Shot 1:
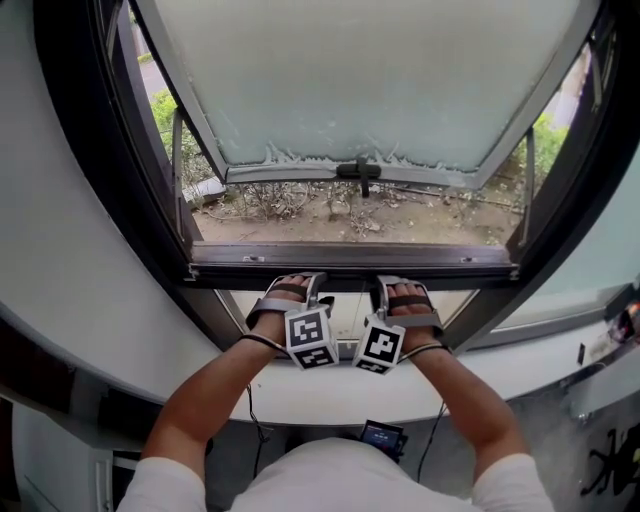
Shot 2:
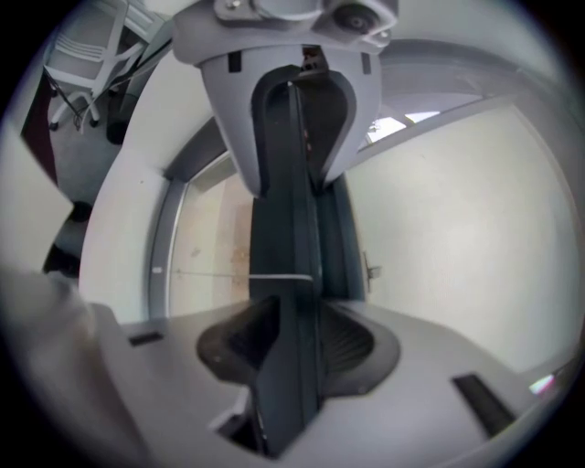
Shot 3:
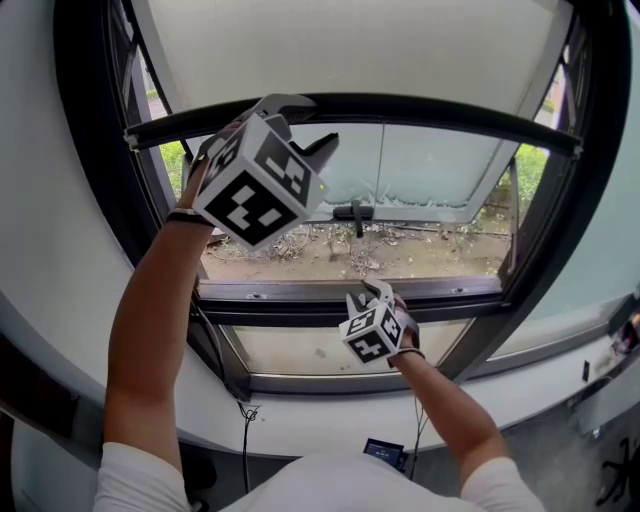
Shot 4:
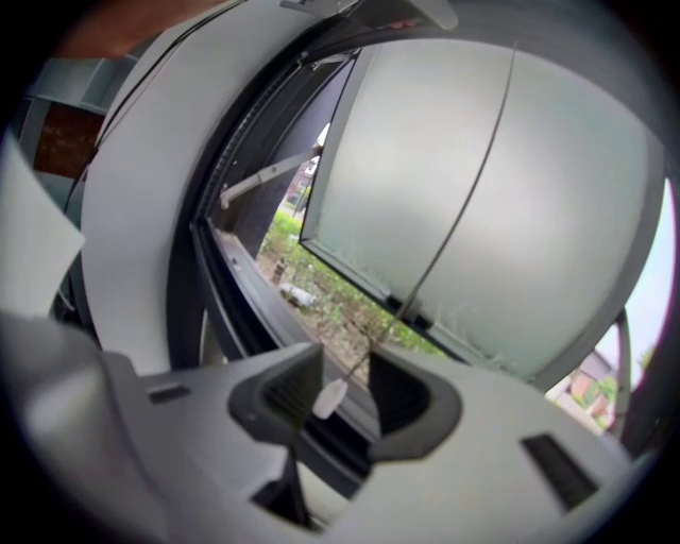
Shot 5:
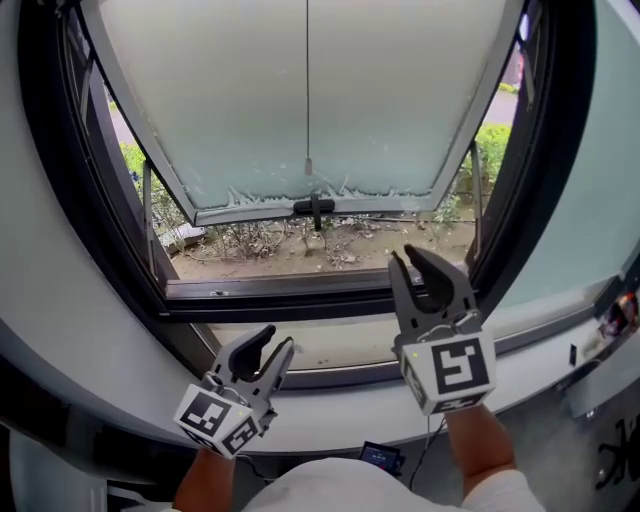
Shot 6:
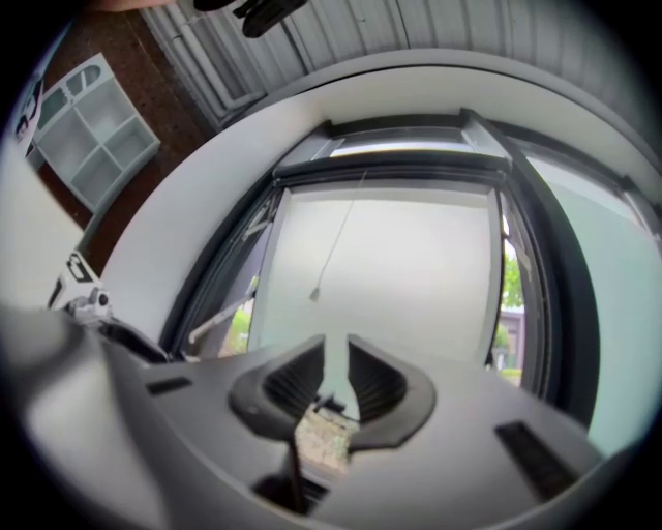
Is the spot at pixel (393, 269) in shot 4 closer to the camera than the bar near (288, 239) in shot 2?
No
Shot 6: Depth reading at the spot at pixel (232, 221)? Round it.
0.50 metres
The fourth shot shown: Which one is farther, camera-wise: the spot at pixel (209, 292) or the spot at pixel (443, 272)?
The spot at pixel (443, 272)
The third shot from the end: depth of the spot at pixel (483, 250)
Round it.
0.25 metres
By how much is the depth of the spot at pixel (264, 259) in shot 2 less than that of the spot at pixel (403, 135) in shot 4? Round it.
0.15 metres
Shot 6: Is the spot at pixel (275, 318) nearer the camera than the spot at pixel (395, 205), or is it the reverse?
The spot at pixel (395, 205)
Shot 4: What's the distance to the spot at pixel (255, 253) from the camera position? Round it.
0.54 metres
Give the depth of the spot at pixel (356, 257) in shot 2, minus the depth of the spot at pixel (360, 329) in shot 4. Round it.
-1.66 metres
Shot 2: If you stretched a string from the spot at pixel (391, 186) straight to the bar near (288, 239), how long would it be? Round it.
0.41 metres
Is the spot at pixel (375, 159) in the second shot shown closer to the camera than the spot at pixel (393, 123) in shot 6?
Yes
